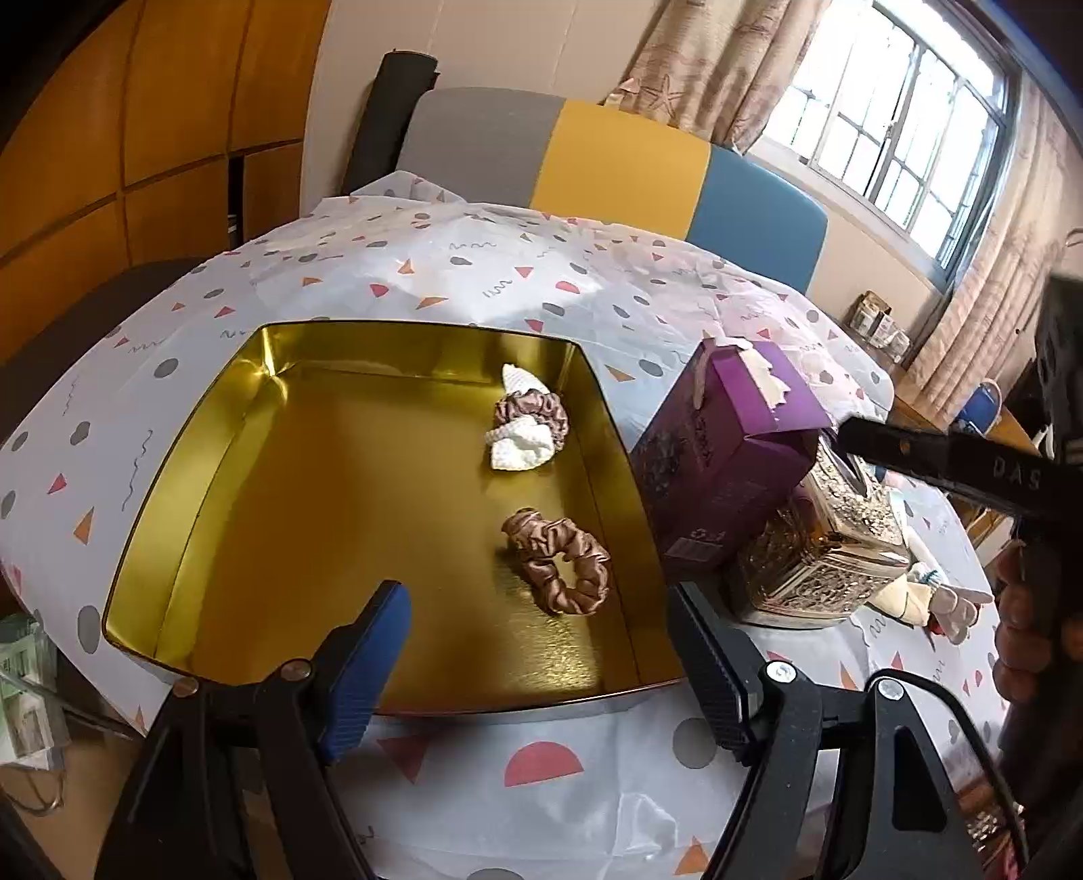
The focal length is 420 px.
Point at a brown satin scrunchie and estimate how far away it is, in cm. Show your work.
Location: (535, 539)
Edges: (543, 518), (591, 613)
Size in the image = sqrt((591 - 543)^2 + (613 - 518)^2) = 106 px
True size ≈ 5.8 cm
Depth = focal length * true size / size in the image = 420 * 5.8 / 106 = 23.0 cm
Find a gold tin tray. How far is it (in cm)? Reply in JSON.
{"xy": [329, 466], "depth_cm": 26.0}
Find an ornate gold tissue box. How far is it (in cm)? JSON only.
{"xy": [832, 548], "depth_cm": 19.4}
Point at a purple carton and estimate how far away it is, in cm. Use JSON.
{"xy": [712, 466], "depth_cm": 21.5}
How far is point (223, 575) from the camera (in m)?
0.188
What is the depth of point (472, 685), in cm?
18.9
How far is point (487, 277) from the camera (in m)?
0.490
